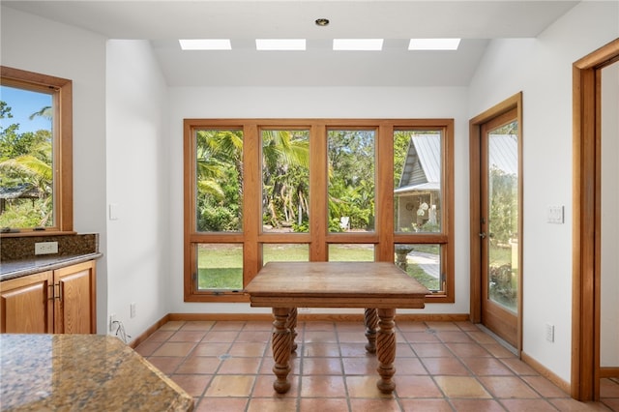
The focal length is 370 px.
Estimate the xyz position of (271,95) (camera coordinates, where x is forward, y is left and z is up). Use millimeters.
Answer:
(4090, 420, 1217)

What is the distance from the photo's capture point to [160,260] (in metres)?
3.92

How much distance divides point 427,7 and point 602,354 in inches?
110

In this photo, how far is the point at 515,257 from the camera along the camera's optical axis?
3.32m

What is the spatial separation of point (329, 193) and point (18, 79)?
287 centimetres

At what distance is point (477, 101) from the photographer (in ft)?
12.8

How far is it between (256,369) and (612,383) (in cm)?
259

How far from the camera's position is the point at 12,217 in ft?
8.36

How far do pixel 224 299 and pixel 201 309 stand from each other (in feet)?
0.94

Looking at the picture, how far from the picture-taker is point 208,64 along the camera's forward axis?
3.88 metres

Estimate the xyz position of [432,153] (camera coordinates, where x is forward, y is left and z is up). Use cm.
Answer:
(421, -140, 60)

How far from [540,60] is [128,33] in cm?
315

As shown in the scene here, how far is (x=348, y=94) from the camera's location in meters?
4.09

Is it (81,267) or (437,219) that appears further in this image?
(437,219)

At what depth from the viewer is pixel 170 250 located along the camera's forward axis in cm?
413

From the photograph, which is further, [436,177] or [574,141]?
[436,177]

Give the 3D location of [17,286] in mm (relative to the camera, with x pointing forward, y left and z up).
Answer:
(2043, 1600, -443)

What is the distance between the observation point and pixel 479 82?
3.84 meters

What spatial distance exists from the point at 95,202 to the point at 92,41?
123 centimetres

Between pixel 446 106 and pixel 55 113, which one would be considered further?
pixel 446 106

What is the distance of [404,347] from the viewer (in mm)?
3355
